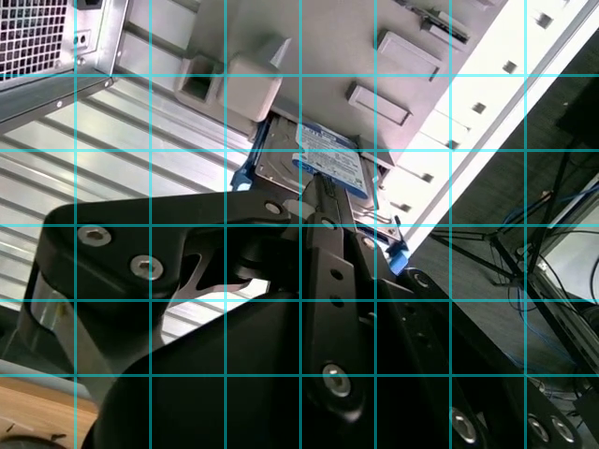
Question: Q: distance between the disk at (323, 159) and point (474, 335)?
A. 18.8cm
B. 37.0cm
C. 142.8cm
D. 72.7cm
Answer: A. 18.8cm

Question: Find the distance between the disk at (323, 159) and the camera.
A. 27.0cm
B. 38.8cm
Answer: A. 27.0cm

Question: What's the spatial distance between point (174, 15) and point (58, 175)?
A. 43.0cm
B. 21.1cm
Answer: B. 21.1cm

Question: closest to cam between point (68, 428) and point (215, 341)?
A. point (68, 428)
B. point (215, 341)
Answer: B. point (215, 341)

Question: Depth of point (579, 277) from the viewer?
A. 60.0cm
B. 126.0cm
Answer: B. 126.0cm

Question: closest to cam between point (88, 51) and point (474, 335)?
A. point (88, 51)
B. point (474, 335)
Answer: B. point (474, 335)

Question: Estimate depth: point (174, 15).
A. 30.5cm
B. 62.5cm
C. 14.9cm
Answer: A. 30.5cm

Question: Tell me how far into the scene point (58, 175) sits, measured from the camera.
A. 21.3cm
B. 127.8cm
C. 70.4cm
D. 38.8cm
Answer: D. 38.8cm

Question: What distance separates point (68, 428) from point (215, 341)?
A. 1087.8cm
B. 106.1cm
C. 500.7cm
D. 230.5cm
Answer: B. 106.1cm

